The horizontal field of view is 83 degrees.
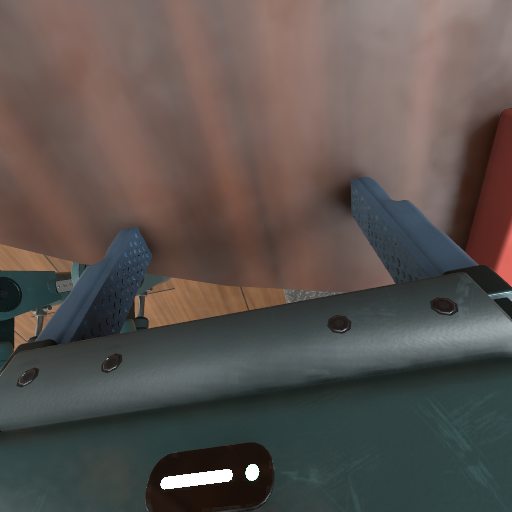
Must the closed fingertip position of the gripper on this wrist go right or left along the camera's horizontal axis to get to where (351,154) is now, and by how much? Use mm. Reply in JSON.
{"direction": "right", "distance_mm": 51}

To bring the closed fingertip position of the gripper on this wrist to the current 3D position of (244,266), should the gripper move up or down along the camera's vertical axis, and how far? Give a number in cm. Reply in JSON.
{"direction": "down", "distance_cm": 2.5}

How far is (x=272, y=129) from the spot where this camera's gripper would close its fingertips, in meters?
0.05

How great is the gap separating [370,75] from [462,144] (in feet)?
0.19

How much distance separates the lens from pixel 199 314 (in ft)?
4.15

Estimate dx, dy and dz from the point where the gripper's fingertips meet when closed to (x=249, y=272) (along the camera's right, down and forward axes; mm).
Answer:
(2, 29, 24)

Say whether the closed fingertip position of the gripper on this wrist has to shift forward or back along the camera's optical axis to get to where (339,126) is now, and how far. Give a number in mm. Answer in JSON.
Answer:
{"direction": "back", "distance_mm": 24}

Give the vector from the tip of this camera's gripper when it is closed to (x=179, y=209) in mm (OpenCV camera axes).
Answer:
(-33, -5, -3)

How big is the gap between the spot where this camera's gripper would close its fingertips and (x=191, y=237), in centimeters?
3.2

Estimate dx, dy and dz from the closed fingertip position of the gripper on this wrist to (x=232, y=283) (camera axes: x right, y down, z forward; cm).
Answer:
(-0.9, 3.6, 2.8)

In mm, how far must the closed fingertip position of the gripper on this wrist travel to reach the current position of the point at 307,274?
55

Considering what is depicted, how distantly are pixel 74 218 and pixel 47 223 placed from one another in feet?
0.05

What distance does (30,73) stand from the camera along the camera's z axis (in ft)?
0.37

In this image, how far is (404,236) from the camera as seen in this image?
0.10 metres

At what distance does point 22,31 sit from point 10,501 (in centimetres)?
14.1

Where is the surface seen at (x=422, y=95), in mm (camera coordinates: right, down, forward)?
(70, -68, 121)

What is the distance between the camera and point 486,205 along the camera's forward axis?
14.5 cm

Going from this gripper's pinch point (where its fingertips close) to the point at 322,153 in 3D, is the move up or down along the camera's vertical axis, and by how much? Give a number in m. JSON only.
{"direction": "up", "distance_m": 0.029}

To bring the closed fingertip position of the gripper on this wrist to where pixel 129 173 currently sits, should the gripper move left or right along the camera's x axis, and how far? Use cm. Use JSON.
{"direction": "left", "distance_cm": 5.4}

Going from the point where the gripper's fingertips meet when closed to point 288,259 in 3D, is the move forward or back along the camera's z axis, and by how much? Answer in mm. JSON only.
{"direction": "forward", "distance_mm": 19}
